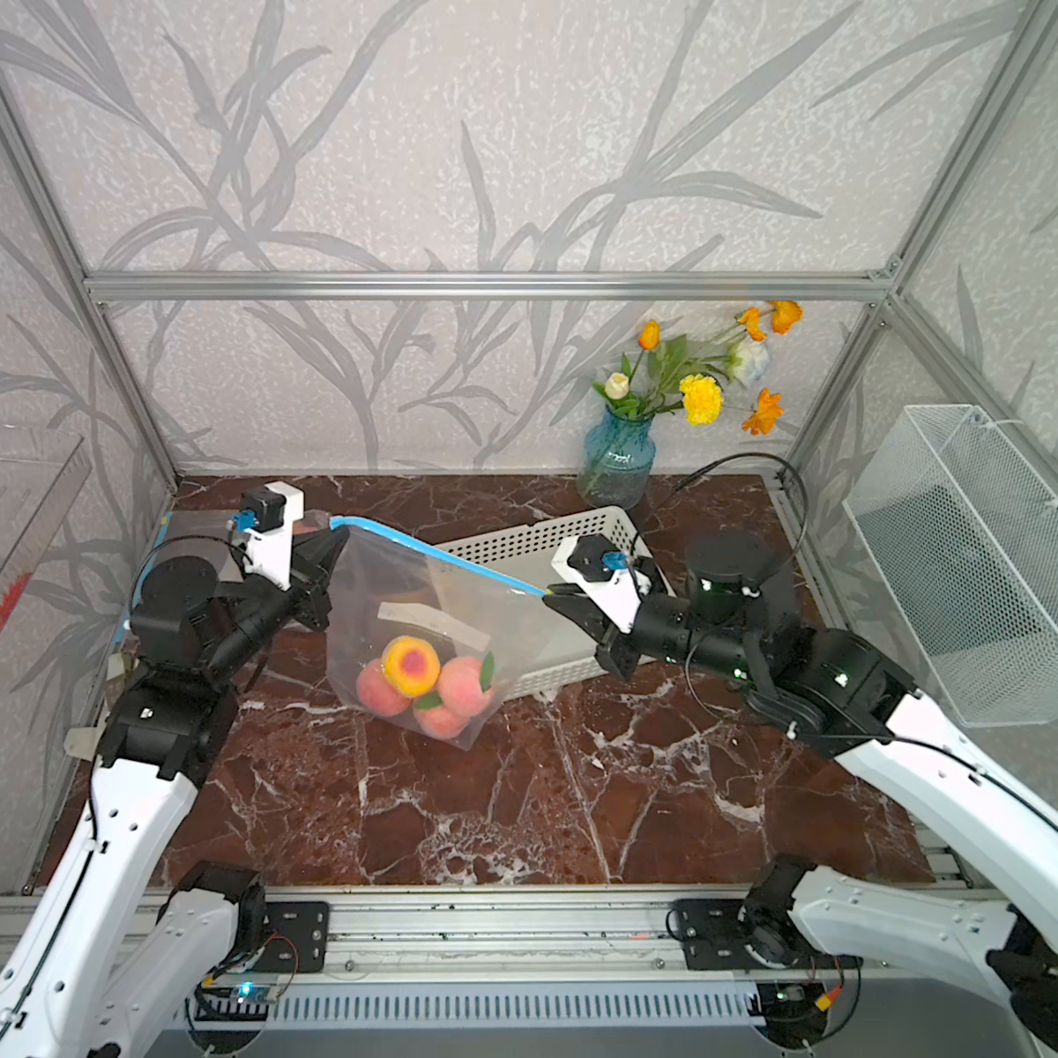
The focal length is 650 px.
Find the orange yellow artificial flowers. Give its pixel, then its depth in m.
(689, 379), 0.950 m
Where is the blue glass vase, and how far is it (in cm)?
(620, 454), 110.9 cm
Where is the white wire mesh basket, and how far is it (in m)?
(1039, 632), 0.610 m
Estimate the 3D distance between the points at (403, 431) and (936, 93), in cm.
87.0
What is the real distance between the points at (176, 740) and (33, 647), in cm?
53.7
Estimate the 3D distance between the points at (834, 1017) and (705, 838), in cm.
20.6
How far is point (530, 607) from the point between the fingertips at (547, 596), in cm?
2.1
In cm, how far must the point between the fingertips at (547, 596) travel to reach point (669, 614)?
13.4
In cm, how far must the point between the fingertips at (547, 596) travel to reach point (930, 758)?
32.3
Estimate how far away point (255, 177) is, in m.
0.865
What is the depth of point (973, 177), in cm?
83.0
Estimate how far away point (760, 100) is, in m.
0.803
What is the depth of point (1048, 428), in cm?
74.5
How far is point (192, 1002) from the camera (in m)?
0.711
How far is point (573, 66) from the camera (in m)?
0.776
